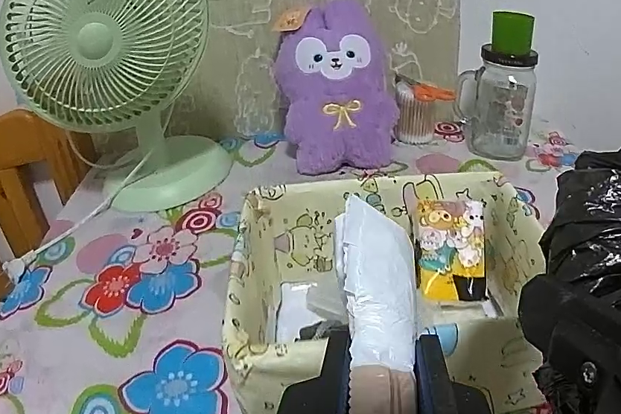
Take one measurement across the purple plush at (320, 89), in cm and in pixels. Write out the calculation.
True size ≈ 12.2 cm
Edges: (286, 96), (385, 78)
Size in the image = sqrt((385 - 286)^2 + (96 - 78)^2) = 101 px
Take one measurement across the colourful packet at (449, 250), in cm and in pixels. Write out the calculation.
True size ≈ 7.2 cm
Edges: (448, 201), (451, 300)
Size in the image = sqrt((451 - 448)^2 + (300 - 201)^2) = 99 px
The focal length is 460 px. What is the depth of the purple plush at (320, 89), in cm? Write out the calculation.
Distance = focal length * true size / size in the image = 460 * 12.2 / 101 = 55.6 cm
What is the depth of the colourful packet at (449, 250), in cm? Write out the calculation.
Distance = focal length * true size / size in the image = 460 * 7.2 / 99 = 33.5 cm
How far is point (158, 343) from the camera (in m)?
0.33
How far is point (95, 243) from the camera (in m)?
0.43
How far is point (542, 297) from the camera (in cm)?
10.7
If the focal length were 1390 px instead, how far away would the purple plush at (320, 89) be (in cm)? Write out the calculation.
Distance = focal length * true size / size in the image = 1390 * 12.2 / 101 = 167.9 cm
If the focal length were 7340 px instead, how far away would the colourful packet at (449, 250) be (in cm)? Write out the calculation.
Distance = focal length * true size / size in the image = 7340 * 7.2 / 99 = 533.8 cm
